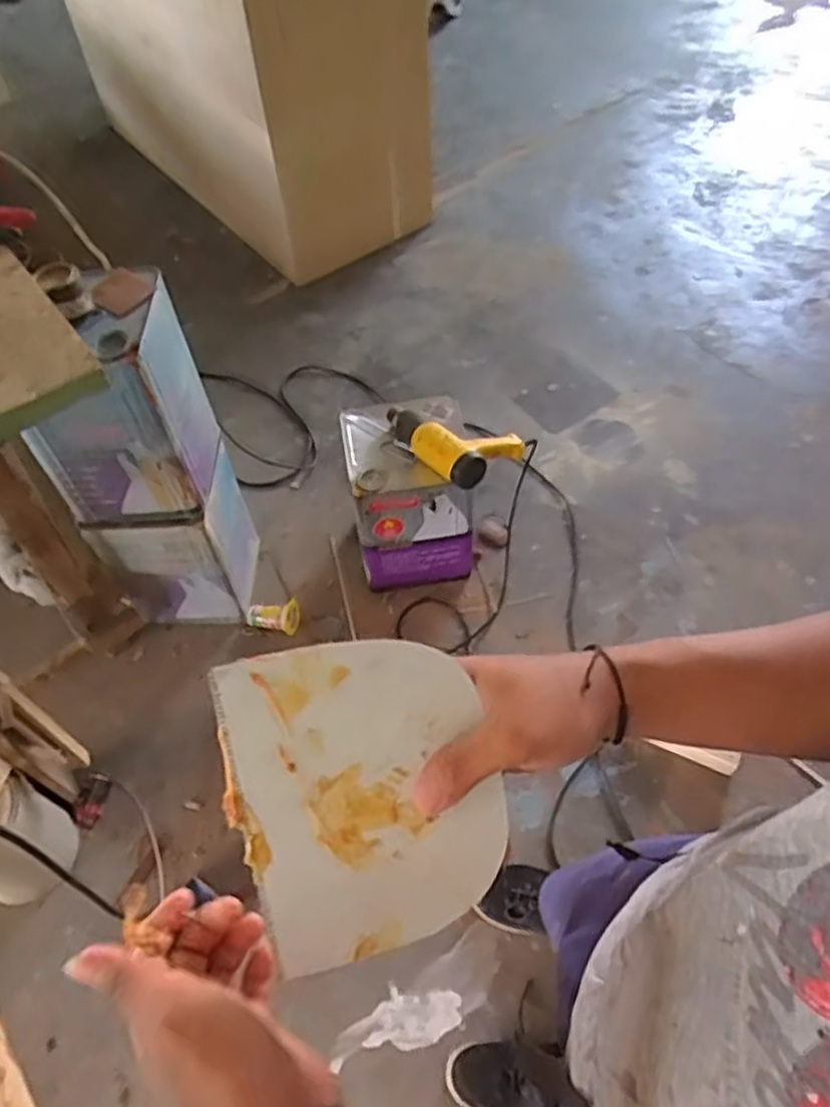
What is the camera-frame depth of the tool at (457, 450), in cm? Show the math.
Opposite edges: (386, 416), (526, 449)
Physical size across the line of sight: about 27.3 cm
Apparent size = sqrt((526 - 386)^2 + (449 - 416)^2) = 144 px
Focal length: about 730 px
Depth = focal length * physical size / apparent size = 730 * 27.3 / 144 = 138.4 cm
